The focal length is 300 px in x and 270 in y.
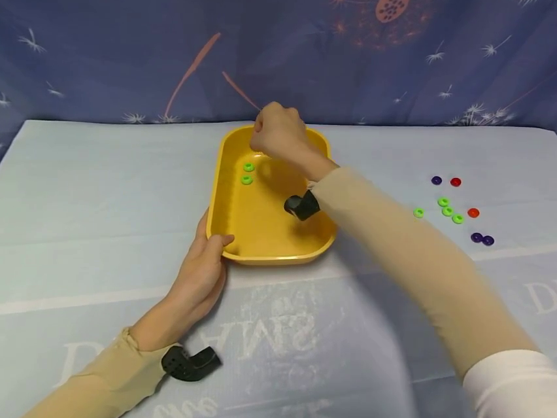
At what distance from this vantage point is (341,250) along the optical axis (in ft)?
1.438

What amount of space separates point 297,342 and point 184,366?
0.126 metres

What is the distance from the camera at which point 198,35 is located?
0.395m

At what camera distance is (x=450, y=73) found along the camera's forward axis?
466mm

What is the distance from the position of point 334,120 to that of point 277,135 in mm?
248

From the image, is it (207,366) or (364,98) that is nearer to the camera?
(207,366)

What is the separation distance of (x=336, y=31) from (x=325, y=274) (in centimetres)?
35.5

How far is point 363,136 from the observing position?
0.562 meters

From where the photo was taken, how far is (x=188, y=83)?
467 mm

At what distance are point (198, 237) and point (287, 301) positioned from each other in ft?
0.475

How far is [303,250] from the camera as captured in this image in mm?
431

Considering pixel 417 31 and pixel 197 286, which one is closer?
pixel 197 286

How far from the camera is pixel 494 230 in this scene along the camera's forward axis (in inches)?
17.26

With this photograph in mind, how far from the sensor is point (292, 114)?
0.370 metres

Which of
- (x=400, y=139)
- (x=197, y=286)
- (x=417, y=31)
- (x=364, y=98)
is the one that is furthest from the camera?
(x=400, y=139)

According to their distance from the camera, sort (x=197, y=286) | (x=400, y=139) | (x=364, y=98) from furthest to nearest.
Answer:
(x=400, y=139), (x=364, y=98), (x=197, y=286)

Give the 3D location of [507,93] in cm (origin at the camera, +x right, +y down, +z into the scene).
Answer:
(42.7, -24.2, 50.7)

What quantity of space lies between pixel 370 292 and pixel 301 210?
0.557ft

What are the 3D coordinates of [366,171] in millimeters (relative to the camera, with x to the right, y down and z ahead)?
(158, -74, 524)

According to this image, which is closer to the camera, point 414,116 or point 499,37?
point 499,37

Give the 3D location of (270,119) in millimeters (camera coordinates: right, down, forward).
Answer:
(-8, -117, 362)

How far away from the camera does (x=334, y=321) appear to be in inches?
15.32

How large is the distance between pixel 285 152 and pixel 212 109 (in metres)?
0.256
